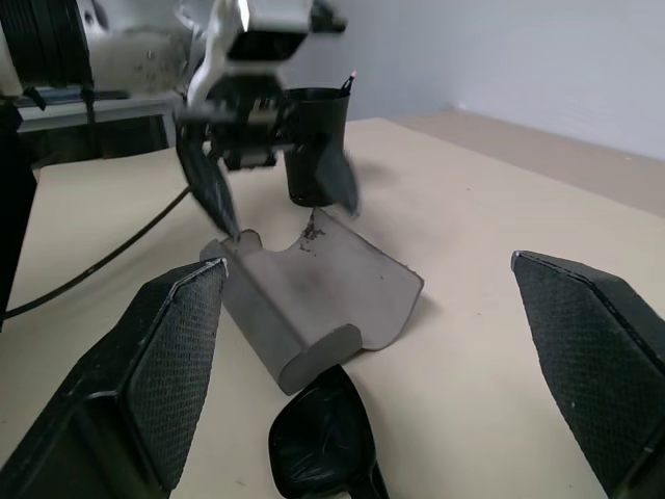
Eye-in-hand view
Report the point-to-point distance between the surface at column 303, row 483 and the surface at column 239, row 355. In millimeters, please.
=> 101
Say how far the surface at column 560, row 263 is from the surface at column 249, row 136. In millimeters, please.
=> 214
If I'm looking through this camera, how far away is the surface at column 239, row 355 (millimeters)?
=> 257
